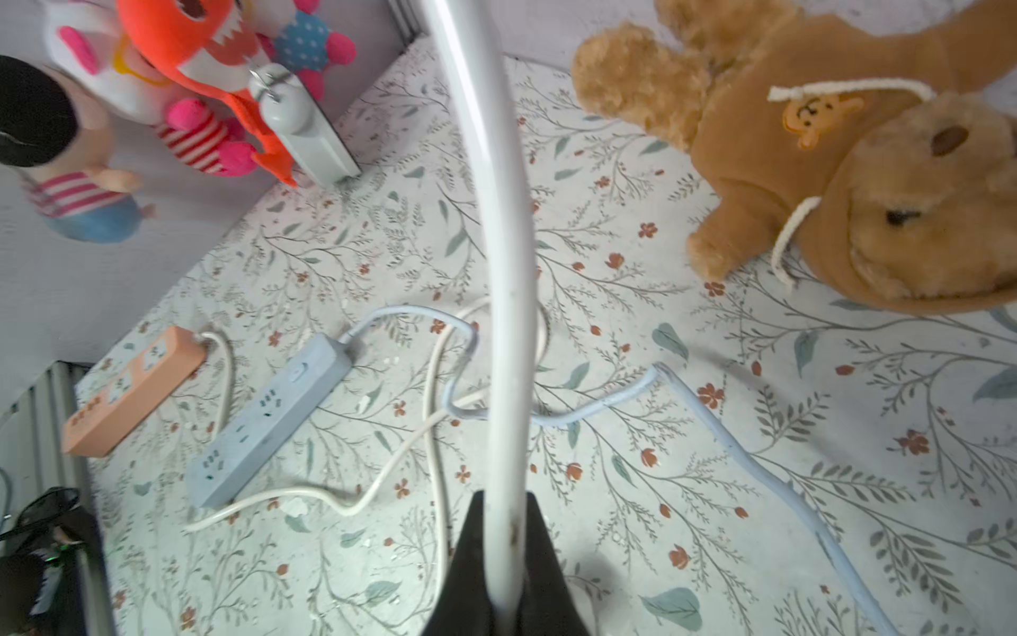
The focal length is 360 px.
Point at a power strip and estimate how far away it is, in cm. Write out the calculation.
Position in the image: (302, 385)
Edge pixels: (246, 405), (285, 441)
Apparent size = sqrt((285 - 246)**2 + (441 - 405)**2) = 53 px
Physical size ~ 5.1 cm
Depth = focal length * physical size / apparent size = 360 * 5.1 / 53 = 34.6 cm
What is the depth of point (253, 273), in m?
0.47
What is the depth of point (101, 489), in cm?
40.0
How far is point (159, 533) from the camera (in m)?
0.35
